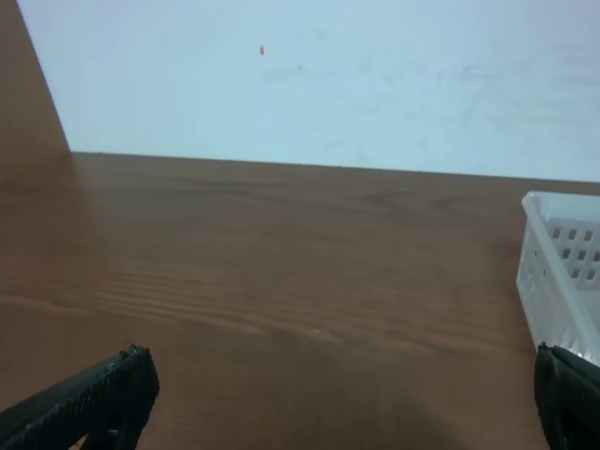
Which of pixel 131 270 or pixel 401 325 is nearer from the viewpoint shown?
pixel 401 325

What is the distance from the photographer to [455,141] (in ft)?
1.846

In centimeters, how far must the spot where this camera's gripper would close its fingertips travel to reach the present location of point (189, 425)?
21.2

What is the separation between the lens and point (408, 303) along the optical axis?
351 millimetres

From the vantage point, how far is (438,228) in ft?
1.489

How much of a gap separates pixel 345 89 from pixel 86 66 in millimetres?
392

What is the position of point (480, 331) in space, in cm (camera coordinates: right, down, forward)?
(14.7, 8.7, 31.6)

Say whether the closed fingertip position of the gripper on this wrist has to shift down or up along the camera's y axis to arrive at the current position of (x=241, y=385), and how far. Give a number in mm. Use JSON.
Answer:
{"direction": "down", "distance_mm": 79}

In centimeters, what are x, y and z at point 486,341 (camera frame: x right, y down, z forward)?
(14.8, 9.2, 30.7)

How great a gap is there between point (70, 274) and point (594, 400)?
1.453 feet

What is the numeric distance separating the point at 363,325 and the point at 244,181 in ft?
1.042

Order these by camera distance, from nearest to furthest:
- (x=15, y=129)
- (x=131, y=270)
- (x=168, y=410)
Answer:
(x=168, y=410)
(x=131, y=270)
(x=15, y=129)

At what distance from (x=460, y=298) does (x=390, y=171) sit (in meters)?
0.283

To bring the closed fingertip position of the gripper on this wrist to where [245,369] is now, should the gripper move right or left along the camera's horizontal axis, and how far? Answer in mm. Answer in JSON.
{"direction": "left", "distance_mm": 48}

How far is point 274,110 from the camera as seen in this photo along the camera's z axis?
1.980 ft

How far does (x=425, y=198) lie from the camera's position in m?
0.519

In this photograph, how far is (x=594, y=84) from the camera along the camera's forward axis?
0.485m

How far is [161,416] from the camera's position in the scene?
0.274 metres

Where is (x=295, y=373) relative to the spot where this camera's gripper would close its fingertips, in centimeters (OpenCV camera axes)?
(-1.1, 7.4, 20.1)

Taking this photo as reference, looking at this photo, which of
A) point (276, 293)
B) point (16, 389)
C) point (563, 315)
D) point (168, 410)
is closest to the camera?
point (563, 315)

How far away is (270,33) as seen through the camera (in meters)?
0.550

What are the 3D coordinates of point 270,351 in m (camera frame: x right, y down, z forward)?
(-0.022, 0.097, 0.315)

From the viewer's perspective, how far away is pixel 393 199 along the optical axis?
52.0 centimetres

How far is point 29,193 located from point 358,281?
47.0 cm

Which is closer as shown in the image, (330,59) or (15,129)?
(330,59)

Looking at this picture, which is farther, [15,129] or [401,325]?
[15,129]

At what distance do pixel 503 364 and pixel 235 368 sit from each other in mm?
198
